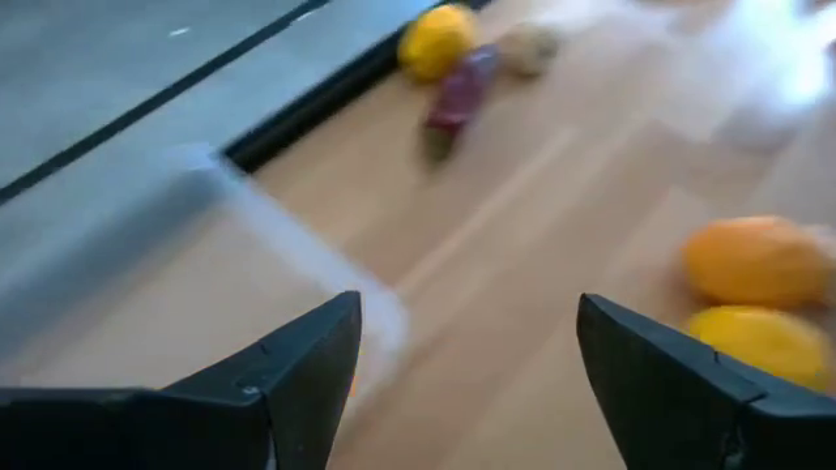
[request] which way vertically in the image should the gripper go to back away from the yellow lemon at (439, 38), down or up?
[reply] down
[request] Would the fingertips undershoot the level of the yellow lemon at (439, 38) were the gripper moved 46 cm forward along its axis? Answer yes or no.
[reply] no
[request] With fingertips that can travel 70 cm in a straight line, would the gripper fail to reach the whitish garlic bulb at (529, 43)? Answer yes or no.
[reply] no
